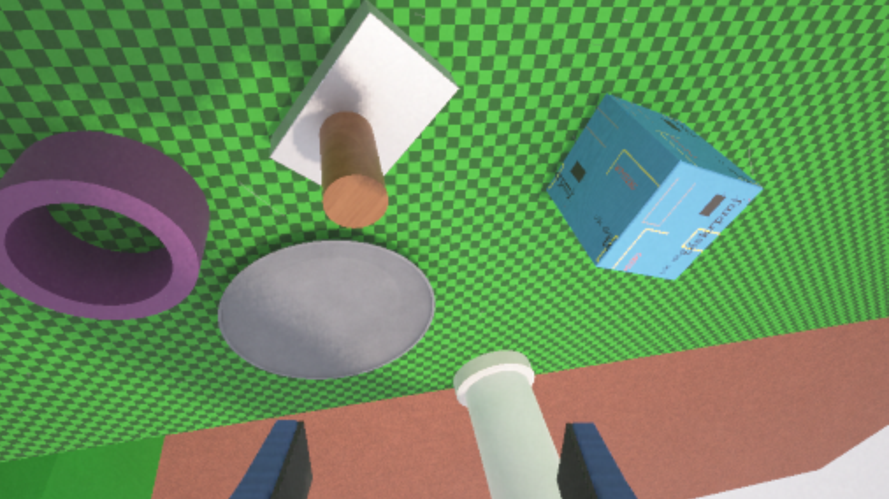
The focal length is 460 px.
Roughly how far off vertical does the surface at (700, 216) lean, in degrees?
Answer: 90 deg.
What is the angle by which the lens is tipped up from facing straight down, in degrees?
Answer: 44 deg.
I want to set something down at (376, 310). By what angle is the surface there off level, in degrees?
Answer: 0 deg.
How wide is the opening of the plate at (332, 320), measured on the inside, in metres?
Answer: 0.17 m.
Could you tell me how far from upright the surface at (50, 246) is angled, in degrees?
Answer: 0 deg.
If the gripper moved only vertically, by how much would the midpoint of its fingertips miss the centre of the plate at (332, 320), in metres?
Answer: 0.18 m.
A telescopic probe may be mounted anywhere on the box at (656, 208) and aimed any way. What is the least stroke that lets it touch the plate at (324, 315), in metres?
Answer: 0.11 m.
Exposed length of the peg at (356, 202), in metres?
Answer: 0.06 m.
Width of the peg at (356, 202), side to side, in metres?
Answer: 0.03 m.
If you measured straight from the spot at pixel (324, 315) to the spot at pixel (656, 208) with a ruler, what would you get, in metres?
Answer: 0.27 m.
